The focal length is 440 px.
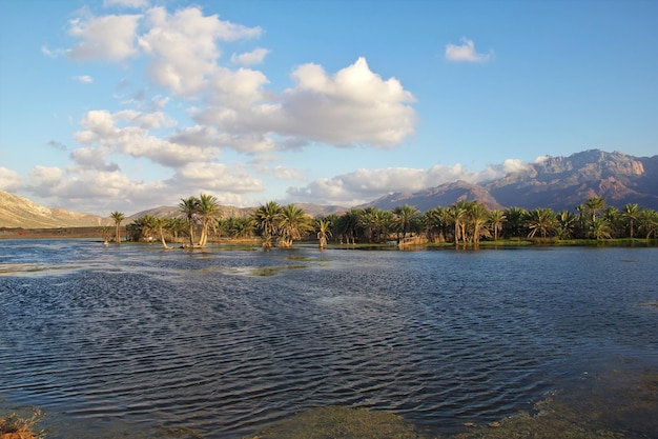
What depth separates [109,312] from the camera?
2088 cm

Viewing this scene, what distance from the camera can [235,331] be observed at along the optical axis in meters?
17.0

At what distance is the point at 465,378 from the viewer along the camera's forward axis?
1142cm

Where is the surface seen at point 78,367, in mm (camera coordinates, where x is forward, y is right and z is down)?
(12352, -6994, 4135)

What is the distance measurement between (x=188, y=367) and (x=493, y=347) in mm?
9523

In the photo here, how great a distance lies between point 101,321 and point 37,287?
1458 centimetres

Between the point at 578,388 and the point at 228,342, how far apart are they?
10561mm

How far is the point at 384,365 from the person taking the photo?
1257 cm

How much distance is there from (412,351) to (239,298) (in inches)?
531

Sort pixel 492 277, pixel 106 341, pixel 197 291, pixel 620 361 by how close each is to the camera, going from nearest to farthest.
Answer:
pixel 620 361
pixel 106 341
pixel 197 291
pixel 492 277

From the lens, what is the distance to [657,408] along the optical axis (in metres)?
9.28

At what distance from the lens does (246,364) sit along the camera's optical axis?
12703 mm

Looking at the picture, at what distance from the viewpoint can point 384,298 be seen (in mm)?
25484

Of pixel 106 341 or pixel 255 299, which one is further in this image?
pixel 255 299

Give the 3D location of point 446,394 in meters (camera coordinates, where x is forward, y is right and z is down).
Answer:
(10.30, 2.73, 4.06)

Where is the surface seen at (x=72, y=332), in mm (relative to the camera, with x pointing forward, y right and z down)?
(16703, -9697, 4244)

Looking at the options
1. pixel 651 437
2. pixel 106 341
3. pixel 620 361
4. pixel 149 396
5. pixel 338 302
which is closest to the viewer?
pixel 651 437

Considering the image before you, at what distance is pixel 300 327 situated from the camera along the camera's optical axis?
17.5 m

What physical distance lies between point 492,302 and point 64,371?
19.7 meters

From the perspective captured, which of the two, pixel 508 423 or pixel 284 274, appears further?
pixel 284 274

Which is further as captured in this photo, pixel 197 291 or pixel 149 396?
pixel 197 291

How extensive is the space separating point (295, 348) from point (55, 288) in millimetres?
22347

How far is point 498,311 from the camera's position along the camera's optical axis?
21141 mm
